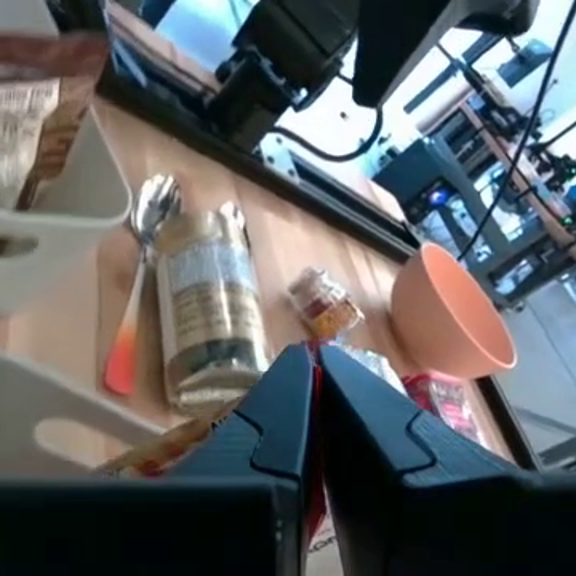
check: width of the spice jar at (208, 301) < 3 centimeters? Yes or no?
No

What's farther from the viewpoint: the spoon at (159, 200) or the spice jar at (208, 301)? Use a full sentence.
Between the spoon at (159, 200) and the spice jar at (208, 301), the object deeper in the scene is the spoon.

I need the actual distance from the spice jar at (208, 301) to the spoon at (159, 200), not the on-screen one. Use a full sentence.
As the crow flies, the spice jar at (208, 301) to the spoon at (159, 200) is 10.9 centimeters.

